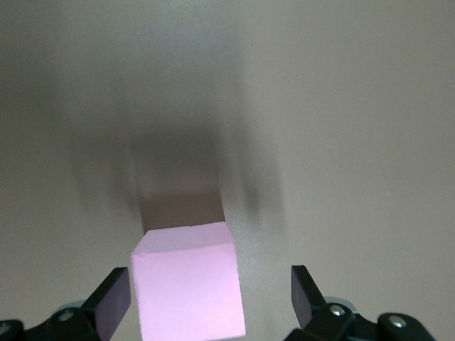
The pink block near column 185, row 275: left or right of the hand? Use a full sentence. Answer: To line up with the pink block near column 185, row 275, the gripper must shift left.
